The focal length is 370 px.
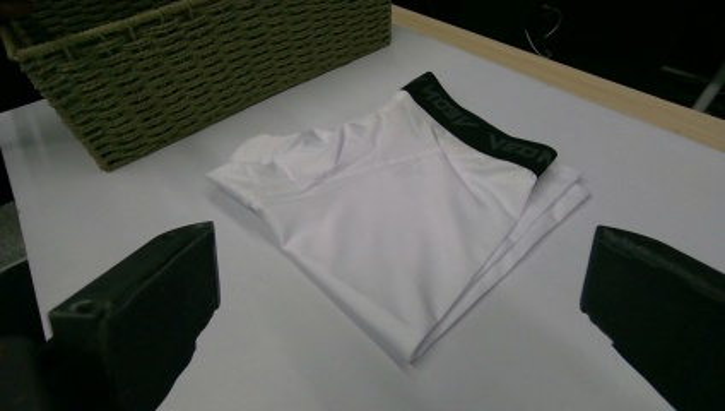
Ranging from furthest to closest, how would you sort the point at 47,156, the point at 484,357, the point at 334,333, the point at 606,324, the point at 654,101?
the point at 654,101 > the point at 47,156 > the point at 334,333 > the point at 484,357 > the point at 606,324

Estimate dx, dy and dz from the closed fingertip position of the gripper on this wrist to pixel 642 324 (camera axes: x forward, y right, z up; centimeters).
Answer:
(-4.0, 4.6, -1.7)

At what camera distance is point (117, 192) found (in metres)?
0.334

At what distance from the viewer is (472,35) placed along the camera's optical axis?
1.845 feet

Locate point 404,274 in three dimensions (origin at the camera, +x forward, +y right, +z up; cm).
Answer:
(25.1, 2.9, -4.7)

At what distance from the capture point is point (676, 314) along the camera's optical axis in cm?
6.5

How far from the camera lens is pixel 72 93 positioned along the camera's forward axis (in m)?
0.302

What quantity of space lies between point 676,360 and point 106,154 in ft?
1.354

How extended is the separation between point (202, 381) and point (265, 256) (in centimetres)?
9.2

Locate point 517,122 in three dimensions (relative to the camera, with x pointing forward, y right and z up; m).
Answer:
(0.374, 0.157, 0.083)

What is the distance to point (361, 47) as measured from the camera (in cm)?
47.5

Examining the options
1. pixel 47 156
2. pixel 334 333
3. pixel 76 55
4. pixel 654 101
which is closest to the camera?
pixel 334 333

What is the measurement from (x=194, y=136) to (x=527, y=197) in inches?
12.89

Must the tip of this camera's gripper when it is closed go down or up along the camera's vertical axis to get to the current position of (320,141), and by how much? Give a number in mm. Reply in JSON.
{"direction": "up", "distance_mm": 66}

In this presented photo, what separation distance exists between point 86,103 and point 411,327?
0.320 meters

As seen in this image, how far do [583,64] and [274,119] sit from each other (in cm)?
164.4

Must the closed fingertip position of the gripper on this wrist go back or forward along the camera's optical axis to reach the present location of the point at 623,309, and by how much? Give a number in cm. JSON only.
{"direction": "back", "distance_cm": 3.7}

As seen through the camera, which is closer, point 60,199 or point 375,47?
point 60,199

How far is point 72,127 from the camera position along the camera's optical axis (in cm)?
31.3

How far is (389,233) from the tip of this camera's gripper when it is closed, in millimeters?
163

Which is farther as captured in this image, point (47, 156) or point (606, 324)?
point (47, 156)

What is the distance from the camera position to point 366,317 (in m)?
0.229

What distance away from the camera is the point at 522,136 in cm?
35.9

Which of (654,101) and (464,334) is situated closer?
(464,334)

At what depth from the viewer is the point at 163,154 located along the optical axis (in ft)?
1.207

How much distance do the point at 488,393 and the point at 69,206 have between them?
36.5 cm

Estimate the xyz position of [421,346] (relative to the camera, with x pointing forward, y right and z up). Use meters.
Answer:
(0.218, 0.035, -0.083)
